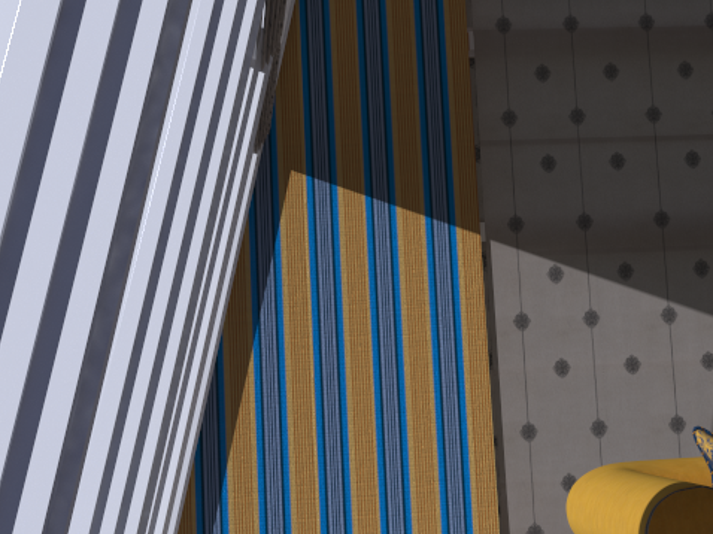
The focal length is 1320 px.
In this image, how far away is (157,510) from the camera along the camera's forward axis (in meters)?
4.04

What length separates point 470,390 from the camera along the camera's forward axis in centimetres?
569

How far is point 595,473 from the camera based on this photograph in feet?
14.6

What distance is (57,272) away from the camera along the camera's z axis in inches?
43.5

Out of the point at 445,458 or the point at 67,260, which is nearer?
the point at 67,260

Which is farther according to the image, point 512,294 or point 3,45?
point 512,294

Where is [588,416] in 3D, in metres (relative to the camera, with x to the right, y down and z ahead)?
(1.00, 0.65, 5.76)

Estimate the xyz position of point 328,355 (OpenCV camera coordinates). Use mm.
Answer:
(-117, 376, 5650)

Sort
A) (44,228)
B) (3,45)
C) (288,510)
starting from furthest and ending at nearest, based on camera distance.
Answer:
(288,510), (3,45), (44,228)

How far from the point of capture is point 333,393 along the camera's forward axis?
222 inches

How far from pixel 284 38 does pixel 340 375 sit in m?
1.47

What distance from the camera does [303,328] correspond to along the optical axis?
18.5 ft

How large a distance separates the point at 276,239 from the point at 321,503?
1128 mm

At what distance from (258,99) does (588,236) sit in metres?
2.15

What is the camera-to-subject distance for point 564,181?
5.85 m

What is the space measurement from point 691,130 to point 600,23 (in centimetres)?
63

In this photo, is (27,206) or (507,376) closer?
(27,206)

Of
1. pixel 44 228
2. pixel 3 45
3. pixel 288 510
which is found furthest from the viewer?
pixel 288 510

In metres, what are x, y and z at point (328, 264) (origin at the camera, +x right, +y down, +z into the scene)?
(-0.12, -0.01, 5.69)

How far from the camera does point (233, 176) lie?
416cm

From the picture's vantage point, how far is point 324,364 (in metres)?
5.64

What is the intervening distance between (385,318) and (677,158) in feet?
4.95

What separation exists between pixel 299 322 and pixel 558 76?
5.26ft
